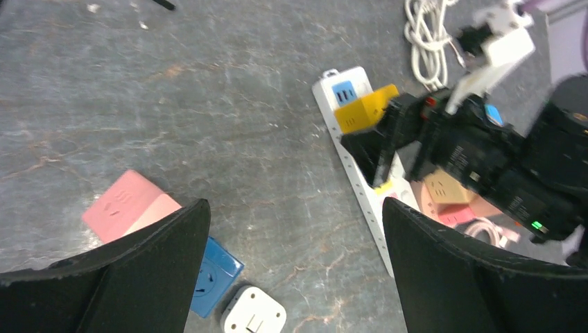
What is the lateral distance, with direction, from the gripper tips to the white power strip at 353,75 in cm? To line the gripper up with the white power strip at 353,75, it needs to move 7.9 cm to the right.
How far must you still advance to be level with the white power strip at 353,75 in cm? In the pointing direction, the distance still to close between the jaws and the white power strip at 353,75 is 27.6 cm.
